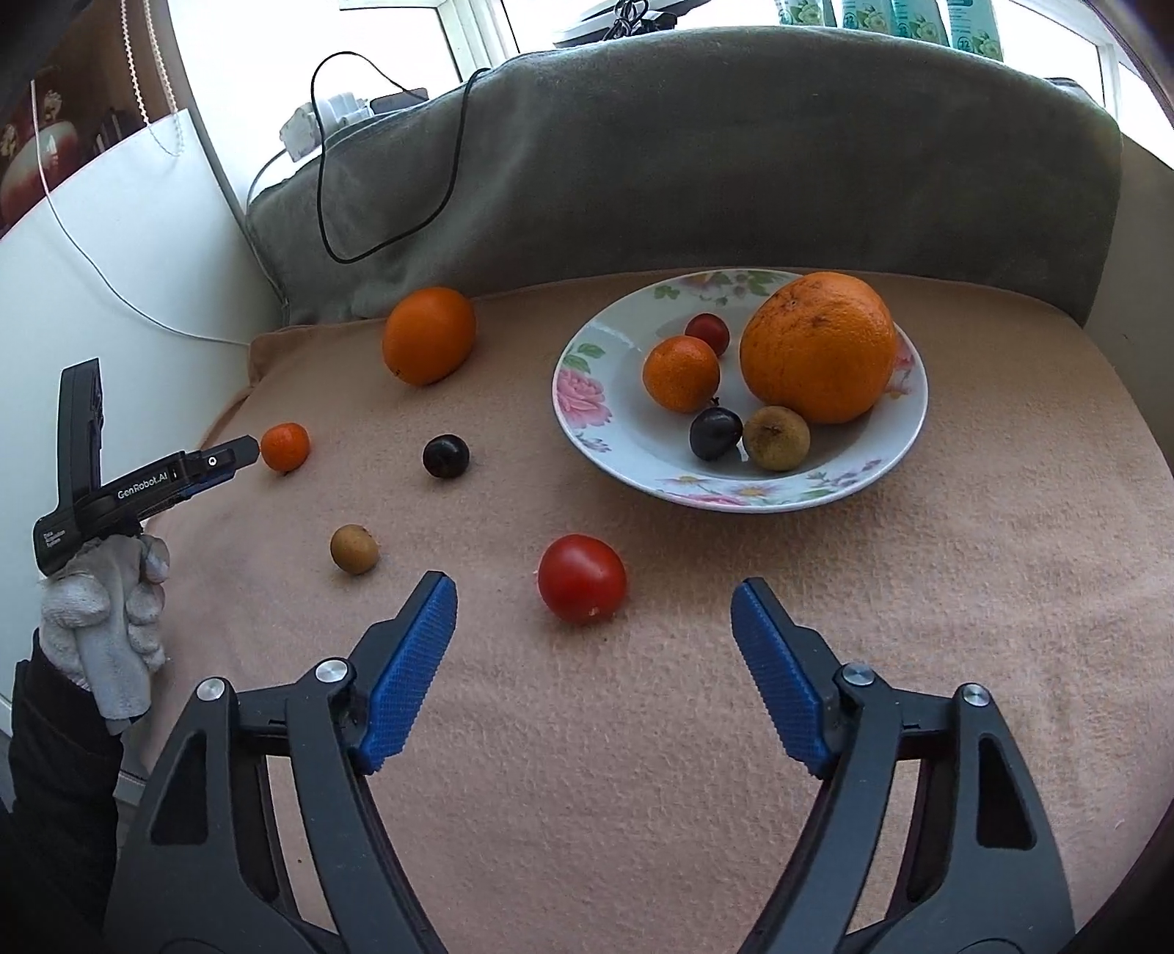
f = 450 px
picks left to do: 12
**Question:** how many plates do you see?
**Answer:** There is one plate.

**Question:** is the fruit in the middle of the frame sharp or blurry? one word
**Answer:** Sharp

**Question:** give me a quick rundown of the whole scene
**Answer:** A tan cloth surface holds a floral plate with several round fruits on it, and more fruits are scattered to the left and in front of it. Two gripper jaws with blue pads reach in from the bottom, and a gloved hand at the left has a second black gripper device next to it. Behind it all is a grey-green fabric-covered backrest with a black cable draped over it and windows beyond.

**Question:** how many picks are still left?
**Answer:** There are 12 picks left.

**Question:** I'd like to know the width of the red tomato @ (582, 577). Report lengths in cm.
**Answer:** Approximately 3.2 cm.

